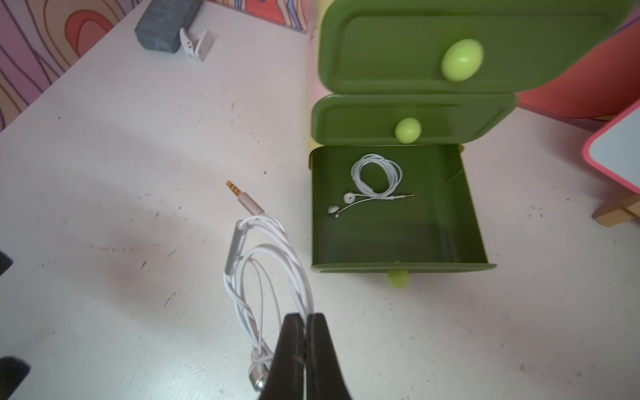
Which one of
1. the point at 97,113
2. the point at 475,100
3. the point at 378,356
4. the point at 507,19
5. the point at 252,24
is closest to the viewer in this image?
the point at 507,19

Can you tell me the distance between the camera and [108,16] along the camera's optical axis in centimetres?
47.5

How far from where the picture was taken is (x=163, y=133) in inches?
14.28

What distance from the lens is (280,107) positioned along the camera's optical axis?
15.26 inches

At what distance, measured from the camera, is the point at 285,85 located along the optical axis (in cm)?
40.5

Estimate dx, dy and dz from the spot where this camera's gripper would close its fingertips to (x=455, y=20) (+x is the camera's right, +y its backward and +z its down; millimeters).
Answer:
(97, -53, -161)

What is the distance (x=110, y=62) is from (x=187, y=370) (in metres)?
0.50

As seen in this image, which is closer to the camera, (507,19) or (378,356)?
(507,19)

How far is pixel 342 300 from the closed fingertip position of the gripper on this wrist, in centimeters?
20.1

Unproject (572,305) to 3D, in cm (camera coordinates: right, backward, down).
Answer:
(33.4, -28.3, 12.5)

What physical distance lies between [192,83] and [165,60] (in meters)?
0.08

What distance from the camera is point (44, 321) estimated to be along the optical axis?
10.40 inches

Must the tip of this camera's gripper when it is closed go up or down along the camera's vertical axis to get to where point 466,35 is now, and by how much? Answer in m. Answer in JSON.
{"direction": "up", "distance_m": 0.157}

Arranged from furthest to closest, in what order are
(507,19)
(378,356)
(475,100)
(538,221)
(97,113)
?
1. (97,113)
2. (538,221)
3. (378,356)
4. (475,100)
5. (507,19)

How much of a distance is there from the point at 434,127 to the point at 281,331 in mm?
247

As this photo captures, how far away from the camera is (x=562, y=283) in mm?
293

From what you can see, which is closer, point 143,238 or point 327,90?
point 327,90

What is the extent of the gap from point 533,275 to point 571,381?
0.11 meters

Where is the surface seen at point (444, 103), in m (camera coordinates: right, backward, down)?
(0.128, -0.211, -0.084)

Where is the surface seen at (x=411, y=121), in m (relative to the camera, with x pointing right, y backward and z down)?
(0.103, -0.225, -0.073)

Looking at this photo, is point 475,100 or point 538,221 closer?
point 475,100

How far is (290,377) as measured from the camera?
62 millimetres

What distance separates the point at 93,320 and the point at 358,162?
385 mm

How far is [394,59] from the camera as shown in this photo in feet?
0.57

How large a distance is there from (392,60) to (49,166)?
0.49 m

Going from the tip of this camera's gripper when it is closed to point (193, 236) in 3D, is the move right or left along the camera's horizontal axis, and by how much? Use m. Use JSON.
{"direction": "left", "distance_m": 0.157}

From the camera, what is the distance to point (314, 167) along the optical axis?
1.020 ft
